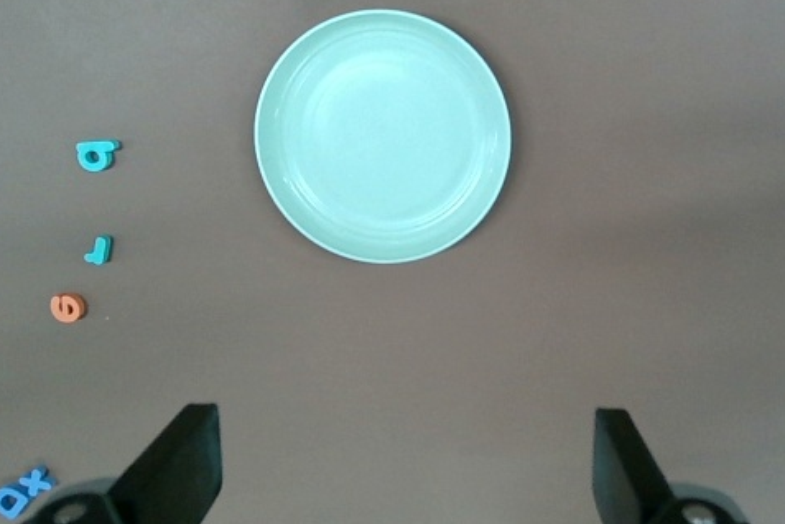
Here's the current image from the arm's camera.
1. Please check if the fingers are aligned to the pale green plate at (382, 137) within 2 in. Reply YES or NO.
NO.
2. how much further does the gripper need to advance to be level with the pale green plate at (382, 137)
36.0 cm.
